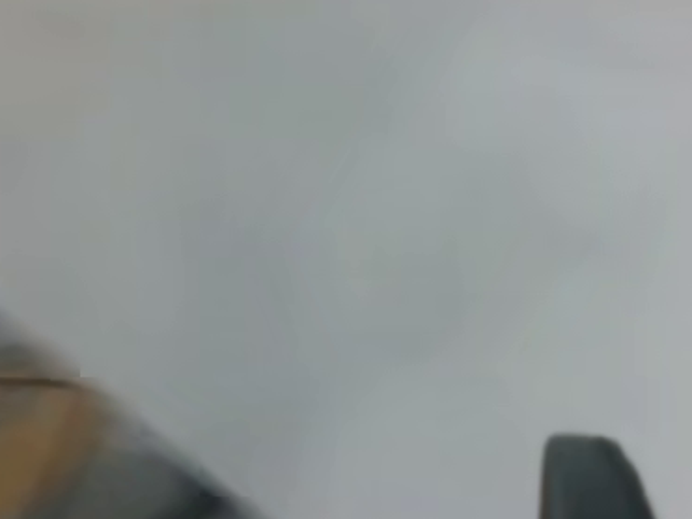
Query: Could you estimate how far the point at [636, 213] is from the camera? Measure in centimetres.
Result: Roughly 25.8 cm from the viewpoint.
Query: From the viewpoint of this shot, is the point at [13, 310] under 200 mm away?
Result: No
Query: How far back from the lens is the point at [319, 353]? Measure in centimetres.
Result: Roughly 33.0 cm.
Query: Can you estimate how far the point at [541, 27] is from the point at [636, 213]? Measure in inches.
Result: It's about 1.9 in.
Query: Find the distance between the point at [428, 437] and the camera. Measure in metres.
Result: Depth: 0.319 m.
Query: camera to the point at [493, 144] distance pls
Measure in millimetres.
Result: Approximately 272 mm.
